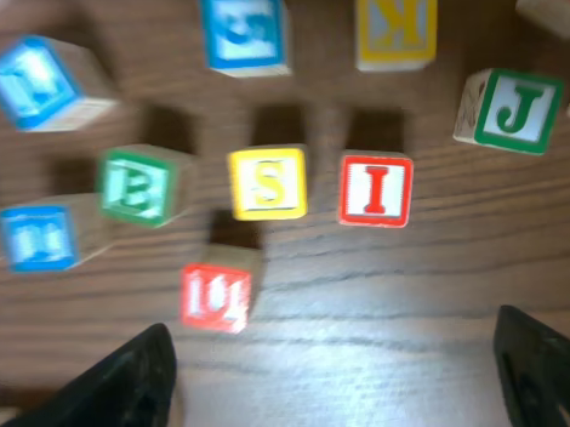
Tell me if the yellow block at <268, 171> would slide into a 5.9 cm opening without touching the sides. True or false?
true
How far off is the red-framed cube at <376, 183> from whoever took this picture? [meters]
0.166 m
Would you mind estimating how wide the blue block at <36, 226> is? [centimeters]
3.4 cm
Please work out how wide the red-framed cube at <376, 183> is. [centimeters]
2.9 cm
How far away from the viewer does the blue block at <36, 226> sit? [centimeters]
17.8 cm
